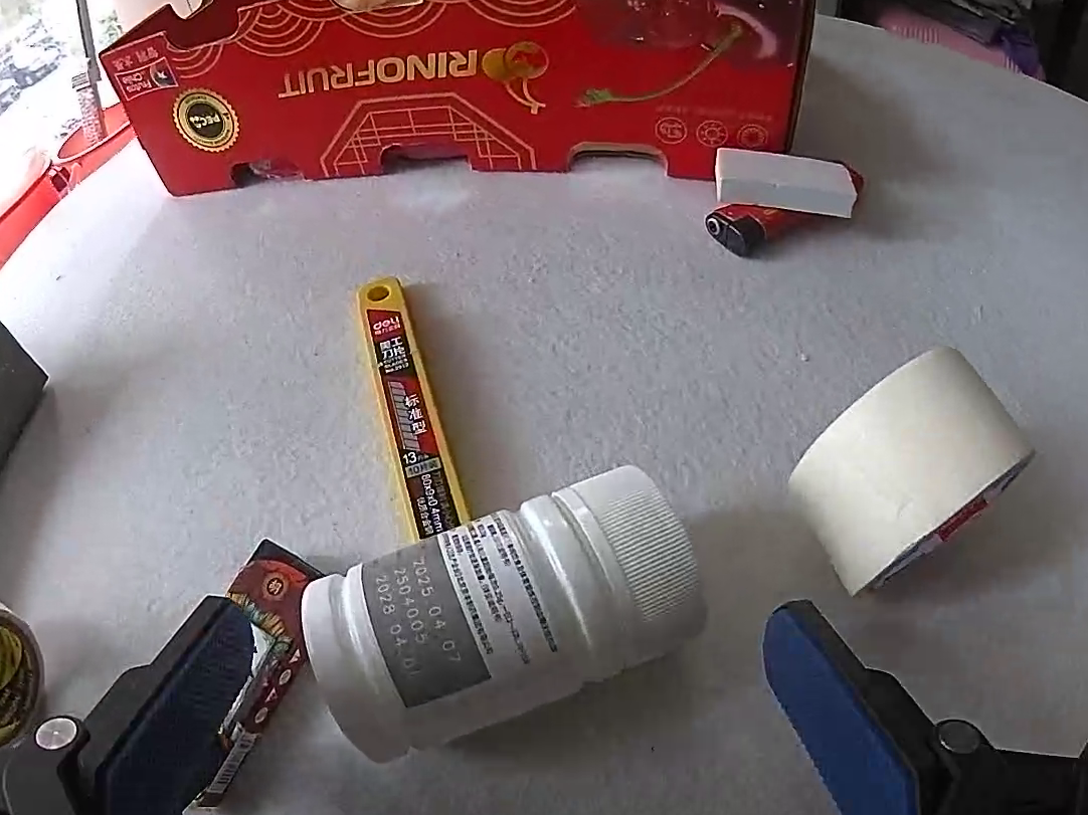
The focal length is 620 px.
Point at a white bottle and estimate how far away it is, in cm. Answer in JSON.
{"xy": [490, 619], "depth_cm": 9.9}
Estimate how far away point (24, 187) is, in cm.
90.1
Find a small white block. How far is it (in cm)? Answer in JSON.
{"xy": [769, 180], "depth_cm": 18.7}
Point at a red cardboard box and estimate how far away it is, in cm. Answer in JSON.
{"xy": [507, 70], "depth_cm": 19.5}
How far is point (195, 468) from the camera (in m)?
0.171
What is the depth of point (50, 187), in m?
0.994
